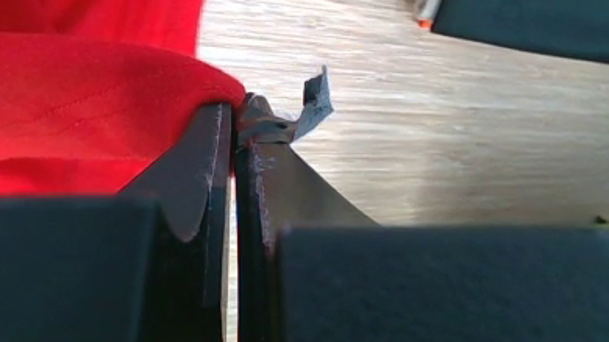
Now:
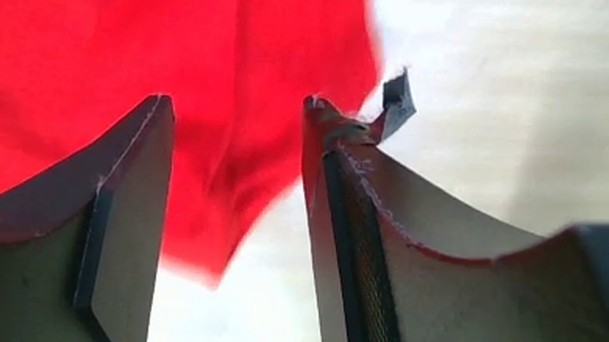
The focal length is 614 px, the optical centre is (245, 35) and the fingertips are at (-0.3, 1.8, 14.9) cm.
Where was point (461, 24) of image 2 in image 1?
[279, 90]
